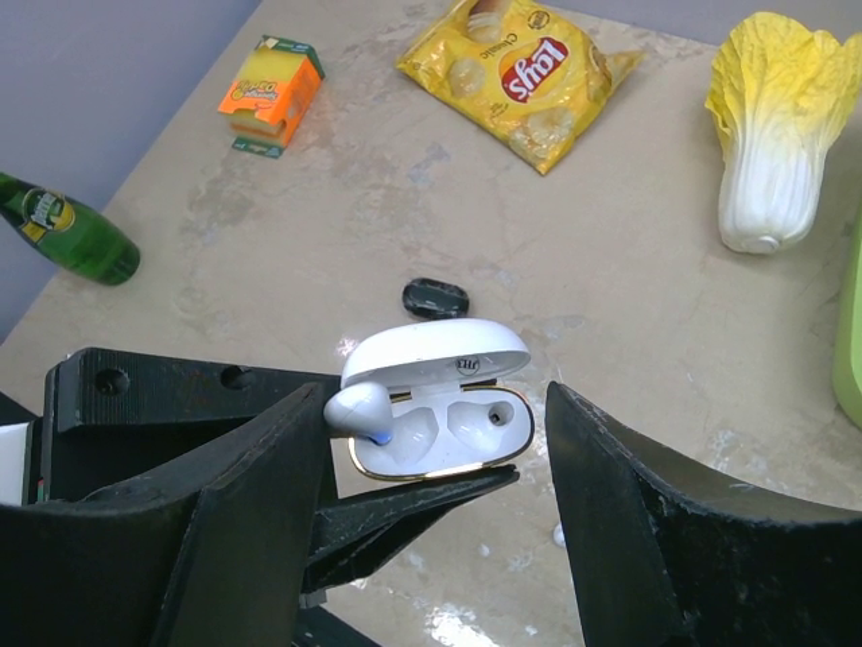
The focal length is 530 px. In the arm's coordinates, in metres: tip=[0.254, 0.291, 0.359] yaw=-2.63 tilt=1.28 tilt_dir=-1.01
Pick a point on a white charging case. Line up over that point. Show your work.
White charging case: at (455, 427)
Spot straight below the gripper: (436, 395)
Error right in the image ≈ 0.005 m
Error up in the image ≈ -0.008 m
Image right, in the arm's axes = (cos(yaw), sin(yaw)) = (cos(-2.63), sin(-2.63)) = (-0.872, -0.490)
Image up, in the arm's axes = (-sin(yaw), cos(yaw)) = (0.490, -0.872)
Move = error right × image right + error up × image up = 0.005 × (-0.872, -0.490) + (-0.008) × (0.490, -0.872) = (-0.008, 0.005) m
Goal = tip + move = (0.254, 0.291) + (-0.008, 0.005) = (0.246, 0.296) m
Length of the move = √((-0.008)² + 0.005²) = 0.009 m
Lined up to begin with (within 0.02 m)? 0.009 < 0.02, so yes
